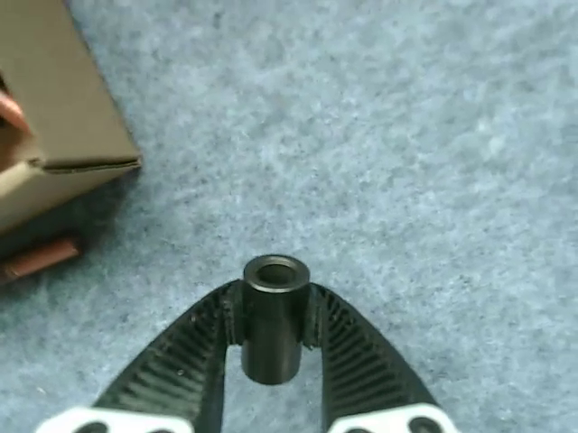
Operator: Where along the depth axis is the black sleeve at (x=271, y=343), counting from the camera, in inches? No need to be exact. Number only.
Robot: 4
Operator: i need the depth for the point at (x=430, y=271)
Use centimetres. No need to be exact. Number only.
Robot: 14
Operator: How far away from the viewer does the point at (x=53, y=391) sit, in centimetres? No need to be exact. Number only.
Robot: 17
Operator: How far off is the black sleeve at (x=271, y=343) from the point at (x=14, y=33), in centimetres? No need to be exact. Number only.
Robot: 11
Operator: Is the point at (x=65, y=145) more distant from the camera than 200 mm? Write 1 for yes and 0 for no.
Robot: 0
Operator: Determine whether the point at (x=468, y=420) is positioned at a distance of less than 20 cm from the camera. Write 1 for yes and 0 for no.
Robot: 1
